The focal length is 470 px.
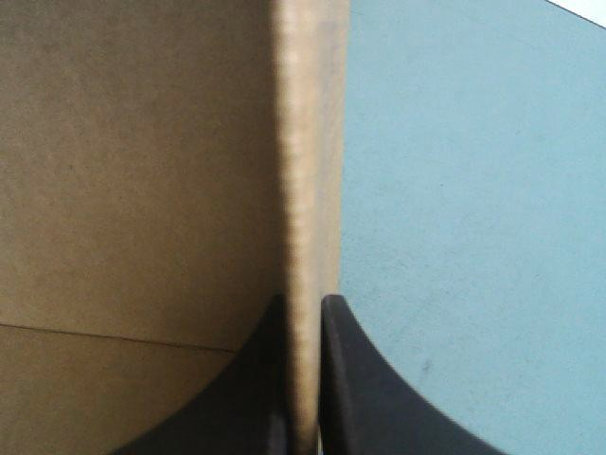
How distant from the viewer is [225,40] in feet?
0.480

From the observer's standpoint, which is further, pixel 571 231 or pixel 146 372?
pixel 571 231

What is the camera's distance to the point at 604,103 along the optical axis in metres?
0.432

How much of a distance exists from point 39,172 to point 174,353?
0.081 metres

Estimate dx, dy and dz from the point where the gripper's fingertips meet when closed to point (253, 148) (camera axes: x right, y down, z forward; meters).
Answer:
(-0.017, -0.051, 0.033)

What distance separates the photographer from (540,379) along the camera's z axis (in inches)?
14.67

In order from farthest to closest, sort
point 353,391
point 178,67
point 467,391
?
point 467,391
point 178,67
point 353,391

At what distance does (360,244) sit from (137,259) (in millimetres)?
235

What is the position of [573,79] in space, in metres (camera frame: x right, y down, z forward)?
(0.249, -0.116, 0.433)

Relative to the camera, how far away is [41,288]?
0.585 ft

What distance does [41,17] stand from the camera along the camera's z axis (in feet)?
0.495

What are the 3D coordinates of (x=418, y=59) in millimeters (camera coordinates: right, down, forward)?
(105, -130, 419)

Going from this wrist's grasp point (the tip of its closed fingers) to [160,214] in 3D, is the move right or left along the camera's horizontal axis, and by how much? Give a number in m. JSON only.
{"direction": "left", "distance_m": 0.051}

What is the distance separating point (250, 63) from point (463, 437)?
0.119 meters

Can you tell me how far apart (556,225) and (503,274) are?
6.6 cm

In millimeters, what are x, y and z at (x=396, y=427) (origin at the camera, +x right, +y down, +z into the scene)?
(13, 31, 66)

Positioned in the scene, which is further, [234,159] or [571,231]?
[571,231]

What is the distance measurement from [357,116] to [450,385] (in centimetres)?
22.9

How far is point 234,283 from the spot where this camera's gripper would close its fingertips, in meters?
0.055

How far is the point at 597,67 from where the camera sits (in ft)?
1.440

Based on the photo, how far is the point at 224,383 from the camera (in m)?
0.078

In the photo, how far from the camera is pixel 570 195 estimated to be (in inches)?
16.11

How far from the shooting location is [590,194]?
411mm

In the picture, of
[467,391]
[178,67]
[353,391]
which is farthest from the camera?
[467,391]

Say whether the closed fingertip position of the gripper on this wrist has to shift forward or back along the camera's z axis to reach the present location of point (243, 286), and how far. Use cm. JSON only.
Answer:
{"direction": "forward", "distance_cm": 4.9}

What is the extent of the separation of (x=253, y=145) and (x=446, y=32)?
0.339 m
